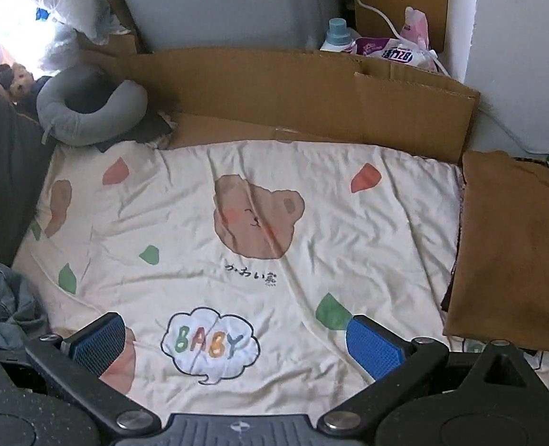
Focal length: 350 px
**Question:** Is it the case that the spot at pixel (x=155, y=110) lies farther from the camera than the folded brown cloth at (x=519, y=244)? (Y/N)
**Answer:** Y.

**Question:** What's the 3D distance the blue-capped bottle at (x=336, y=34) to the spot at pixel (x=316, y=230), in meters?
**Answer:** 0.419 meters.

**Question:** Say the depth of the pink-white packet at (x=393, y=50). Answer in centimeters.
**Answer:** 61.3 centimeters.

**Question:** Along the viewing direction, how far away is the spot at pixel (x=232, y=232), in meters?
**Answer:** 0.687 meters.

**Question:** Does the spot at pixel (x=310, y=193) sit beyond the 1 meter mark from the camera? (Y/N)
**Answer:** N.

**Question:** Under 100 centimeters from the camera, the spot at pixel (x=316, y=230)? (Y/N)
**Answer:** Y.

